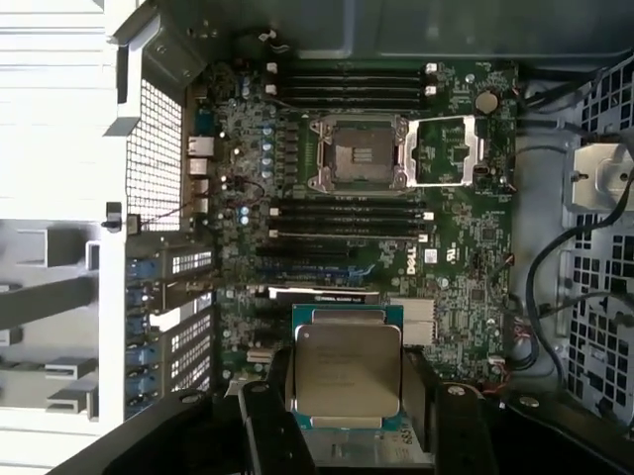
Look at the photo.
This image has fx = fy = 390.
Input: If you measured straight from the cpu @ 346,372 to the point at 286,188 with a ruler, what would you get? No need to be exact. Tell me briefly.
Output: I get 0.25 meters.
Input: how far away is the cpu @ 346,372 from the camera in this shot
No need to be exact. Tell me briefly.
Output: It's about 0.16 meters away.
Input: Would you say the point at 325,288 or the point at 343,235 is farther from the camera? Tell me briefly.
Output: The point at 343,235.
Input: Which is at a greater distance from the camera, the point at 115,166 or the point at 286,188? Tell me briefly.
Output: The point at 286,188, by depth.
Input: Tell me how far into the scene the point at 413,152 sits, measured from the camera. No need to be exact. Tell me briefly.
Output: The depth is 0.37 meters.
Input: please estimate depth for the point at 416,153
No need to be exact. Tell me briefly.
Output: Close to 0.37 meters.
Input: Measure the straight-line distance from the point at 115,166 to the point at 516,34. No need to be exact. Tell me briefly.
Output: 0.32 meters
